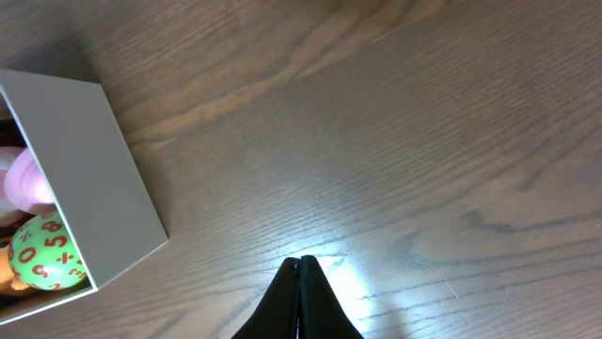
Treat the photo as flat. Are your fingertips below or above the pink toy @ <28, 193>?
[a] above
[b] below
[b] below

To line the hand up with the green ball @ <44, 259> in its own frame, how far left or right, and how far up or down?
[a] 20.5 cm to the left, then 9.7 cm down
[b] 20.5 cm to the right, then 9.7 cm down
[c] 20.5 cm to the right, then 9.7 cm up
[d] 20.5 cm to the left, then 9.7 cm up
[a] 20.5 cm to the left, then 9.7 cm down

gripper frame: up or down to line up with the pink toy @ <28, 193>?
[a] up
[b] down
[b] down

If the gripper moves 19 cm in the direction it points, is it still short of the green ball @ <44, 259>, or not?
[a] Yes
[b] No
[b] No

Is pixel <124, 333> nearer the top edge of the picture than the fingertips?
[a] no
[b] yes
[a] no

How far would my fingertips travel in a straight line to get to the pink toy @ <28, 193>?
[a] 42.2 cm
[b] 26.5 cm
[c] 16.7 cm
[b] 26.5 cm

